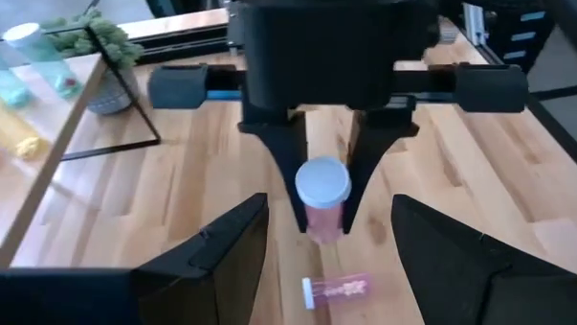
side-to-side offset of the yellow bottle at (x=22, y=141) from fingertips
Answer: Around 23.8 centimeters to the left.
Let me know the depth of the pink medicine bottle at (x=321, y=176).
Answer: Estimated at 14.9 centimeters.
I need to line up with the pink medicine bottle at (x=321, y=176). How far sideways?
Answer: 0.4 centimeters to the left or so.
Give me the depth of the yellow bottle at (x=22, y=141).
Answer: The camera is 24.4 centimeters from the yellow bottle at (x=22, y=141).
